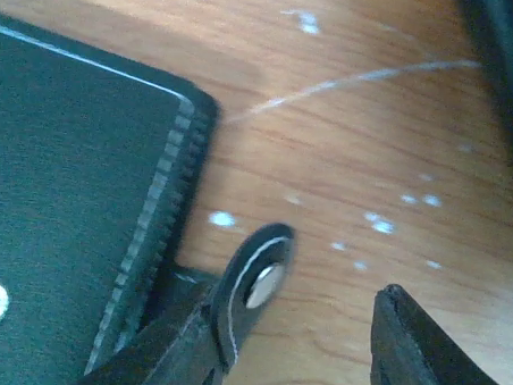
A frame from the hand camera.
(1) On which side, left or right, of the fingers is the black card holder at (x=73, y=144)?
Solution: left
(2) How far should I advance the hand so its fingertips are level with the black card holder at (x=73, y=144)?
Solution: 0.3 inches
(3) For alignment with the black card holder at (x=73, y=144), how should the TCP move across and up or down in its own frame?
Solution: left: 1.8 inches and up: 1.3 inches
